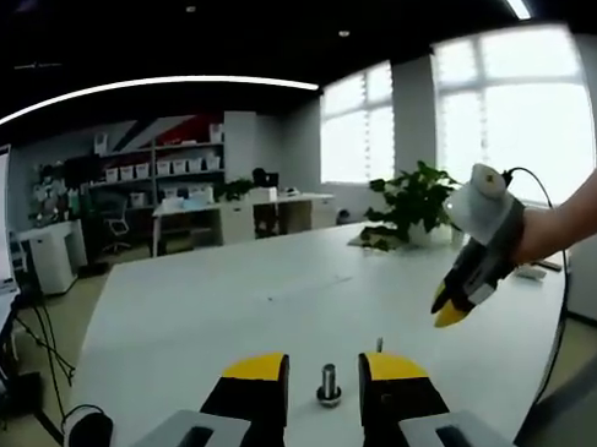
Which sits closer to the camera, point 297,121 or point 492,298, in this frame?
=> point 492,298
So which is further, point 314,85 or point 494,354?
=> point 314,85
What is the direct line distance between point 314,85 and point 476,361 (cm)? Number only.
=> 489.2
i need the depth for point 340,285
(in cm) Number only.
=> 69.8
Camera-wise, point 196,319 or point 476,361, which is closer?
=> point 476,361
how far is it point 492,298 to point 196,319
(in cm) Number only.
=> 75.1
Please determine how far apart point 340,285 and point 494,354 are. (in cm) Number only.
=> 44.7
